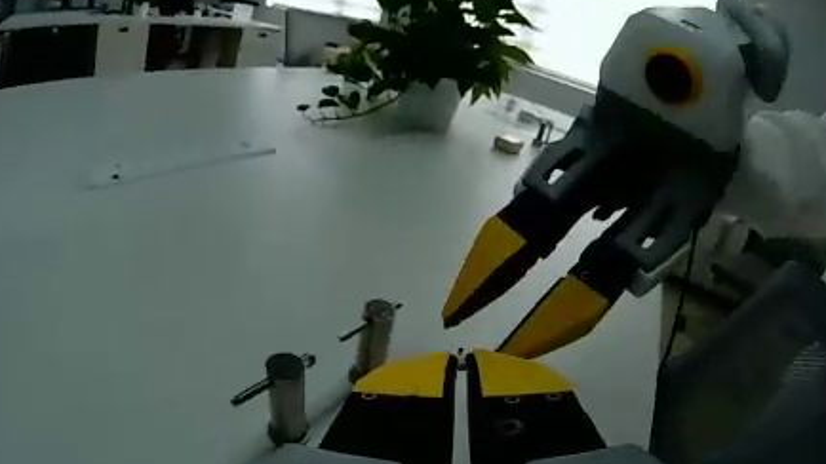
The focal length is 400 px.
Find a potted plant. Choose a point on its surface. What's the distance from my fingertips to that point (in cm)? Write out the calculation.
Where the fingertips would meet: at (466, 366), depth: about 11.6 cm
Potted plant: at (442, 46), depth: about 81.1 cm
Forward = object depth - fingertip depth = 81.1 - 11.6 = 69.5 cm
Right of the fingertips: about -2.9 cm
Down from the fingertips: about -33.2 cm
Straight-line distance = sqrt(forward^2 + right^2 + down^2) = sqrt(69.5^2 + (-2.9)^2 + (-33.2)^2) = 77.1 cm
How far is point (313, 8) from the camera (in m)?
3.362
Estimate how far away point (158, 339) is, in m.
0.205
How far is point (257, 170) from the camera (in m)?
0.488
